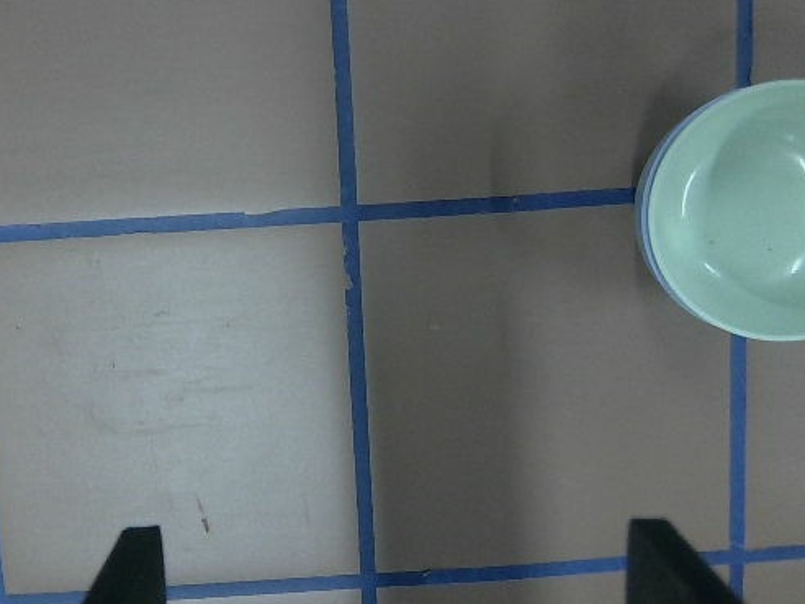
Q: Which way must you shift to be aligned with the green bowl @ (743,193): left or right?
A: Right, that's it.
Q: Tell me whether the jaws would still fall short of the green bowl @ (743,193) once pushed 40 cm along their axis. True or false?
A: False.
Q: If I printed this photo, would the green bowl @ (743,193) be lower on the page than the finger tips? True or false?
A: False.
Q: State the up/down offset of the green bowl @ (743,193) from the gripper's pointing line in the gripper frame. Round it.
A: The green bowl @ (743,193) is 7 cm up.
